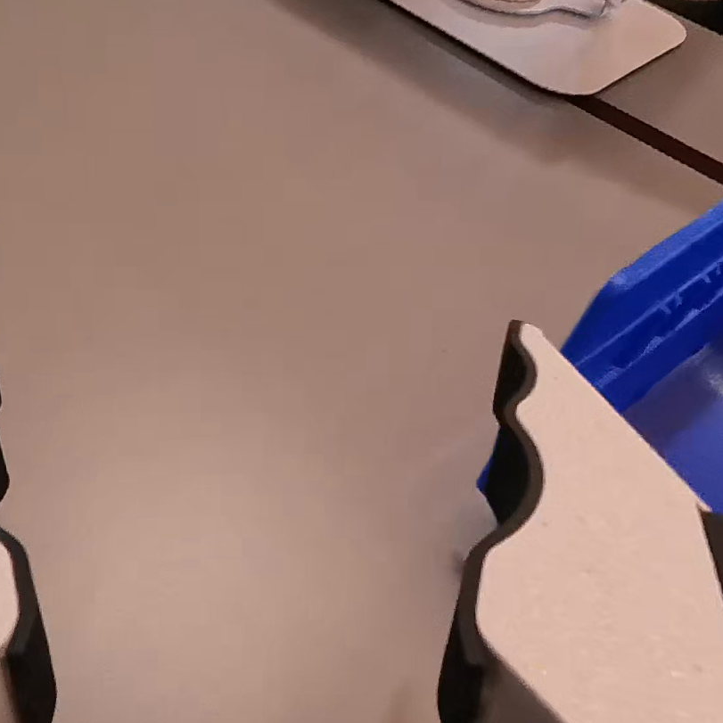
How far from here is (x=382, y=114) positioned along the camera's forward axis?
1.308 ft

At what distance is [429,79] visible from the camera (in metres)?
0.434

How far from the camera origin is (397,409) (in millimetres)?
275

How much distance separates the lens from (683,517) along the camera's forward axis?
92mm

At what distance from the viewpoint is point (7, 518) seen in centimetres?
20.8

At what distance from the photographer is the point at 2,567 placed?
0.071 meters

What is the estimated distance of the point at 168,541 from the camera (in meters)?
0.218

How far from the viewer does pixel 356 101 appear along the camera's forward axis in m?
0.402

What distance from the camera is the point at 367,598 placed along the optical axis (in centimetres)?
22.5
